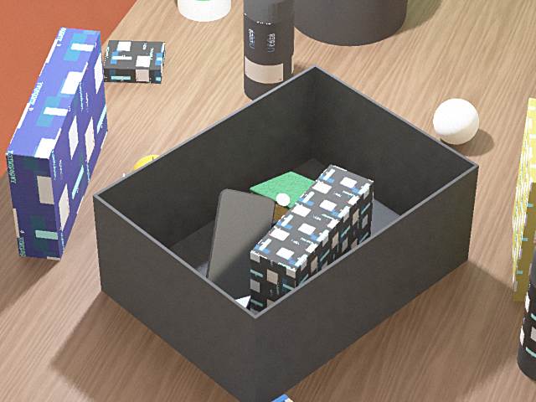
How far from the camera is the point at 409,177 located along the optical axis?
2.219 metres

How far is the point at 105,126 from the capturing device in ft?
7.875

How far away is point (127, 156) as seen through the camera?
2.375 meters

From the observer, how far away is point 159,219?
2177 mm

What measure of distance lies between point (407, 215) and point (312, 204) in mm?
120

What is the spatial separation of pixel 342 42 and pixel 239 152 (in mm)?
420

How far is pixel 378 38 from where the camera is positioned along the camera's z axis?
258.3 cm

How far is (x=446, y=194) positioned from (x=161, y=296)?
15.25 inches

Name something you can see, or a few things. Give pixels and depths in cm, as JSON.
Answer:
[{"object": "ball", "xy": [456, 121], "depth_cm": 235.2}, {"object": "box", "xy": [134, 61], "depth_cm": 250.1}]

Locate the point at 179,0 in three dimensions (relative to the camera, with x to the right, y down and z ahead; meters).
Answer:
(-0.143, -0.325, 2.630)

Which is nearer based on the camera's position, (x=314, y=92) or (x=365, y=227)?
(x=365, y=227)

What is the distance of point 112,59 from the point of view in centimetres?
250.5

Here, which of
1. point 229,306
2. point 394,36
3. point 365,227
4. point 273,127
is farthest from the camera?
point 394,36

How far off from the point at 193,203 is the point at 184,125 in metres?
0.246

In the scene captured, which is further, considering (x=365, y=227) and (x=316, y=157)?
(x=316, y=157)

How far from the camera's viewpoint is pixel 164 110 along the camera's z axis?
96.70 inches

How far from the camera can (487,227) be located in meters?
2.264

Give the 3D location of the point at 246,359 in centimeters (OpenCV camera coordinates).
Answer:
(-2.6, 19.2, 195.8)
